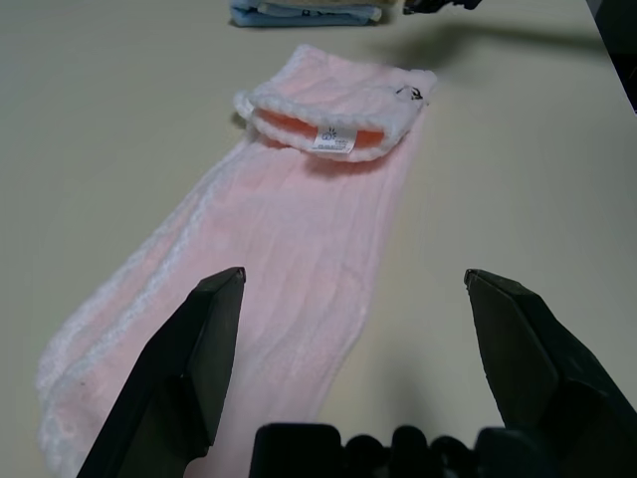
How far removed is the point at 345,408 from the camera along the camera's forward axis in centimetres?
16.6

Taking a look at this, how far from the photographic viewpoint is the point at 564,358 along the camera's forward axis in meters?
0.08

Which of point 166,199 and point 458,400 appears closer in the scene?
point 458,400

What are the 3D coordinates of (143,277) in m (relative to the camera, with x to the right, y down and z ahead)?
(-0.095, 0.019, 0.212)

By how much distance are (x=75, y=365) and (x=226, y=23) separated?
0.44 metres

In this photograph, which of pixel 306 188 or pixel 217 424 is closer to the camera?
pixel 217 424

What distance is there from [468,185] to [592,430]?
0.21 meters

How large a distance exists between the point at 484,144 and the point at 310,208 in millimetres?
148

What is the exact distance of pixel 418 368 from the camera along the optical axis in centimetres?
17.7

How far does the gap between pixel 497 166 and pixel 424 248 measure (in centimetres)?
9.8

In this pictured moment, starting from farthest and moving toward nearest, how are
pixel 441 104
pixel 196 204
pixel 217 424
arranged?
pixel 441 104
pixel 196 204
pixel 217 424

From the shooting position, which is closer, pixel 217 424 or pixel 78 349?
pixel 217 424

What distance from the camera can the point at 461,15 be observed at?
47.0 cm

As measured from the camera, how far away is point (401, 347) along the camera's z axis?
0.18 metres

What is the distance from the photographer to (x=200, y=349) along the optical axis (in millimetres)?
81

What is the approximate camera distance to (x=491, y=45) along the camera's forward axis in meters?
0.41

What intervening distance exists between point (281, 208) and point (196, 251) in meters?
0.05

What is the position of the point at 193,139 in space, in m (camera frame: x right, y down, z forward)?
(-0.097, -0.080, 0.304)

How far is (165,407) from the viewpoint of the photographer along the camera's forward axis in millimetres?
73

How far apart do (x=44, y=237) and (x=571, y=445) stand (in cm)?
27.4

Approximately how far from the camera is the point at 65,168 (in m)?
0.28

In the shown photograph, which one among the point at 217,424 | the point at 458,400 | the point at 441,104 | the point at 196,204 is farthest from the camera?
the point at 441,104

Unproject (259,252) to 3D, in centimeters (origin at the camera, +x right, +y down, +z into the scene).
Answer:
(-3.2, 0.5, 21.1)
